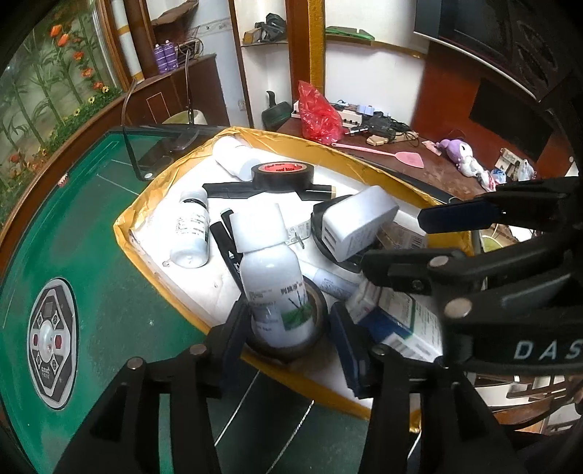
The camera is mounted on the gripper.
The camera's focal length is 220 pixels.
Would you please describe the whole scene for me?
A bin with a yellowish rim sits on a green surface and holds white bottles, black rolls, boxes and other small items. Black gripper parts reach in from the bottom and right of the view. Behind it are wooden furniture, a red plastic bag and assorted clutter.
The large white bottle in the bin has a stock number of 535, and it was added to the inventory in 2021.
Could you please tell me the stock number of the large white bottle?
535
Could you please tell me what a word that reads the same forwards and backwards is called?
It is called a palindrome.
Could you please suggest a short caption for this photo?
Black gripper over a bin of assorted items
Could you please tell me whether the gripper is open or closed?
The gripper is open, with its black fingers apart.
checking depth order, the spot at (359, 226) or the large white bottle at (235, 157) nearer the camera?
the spot at (359, 226)
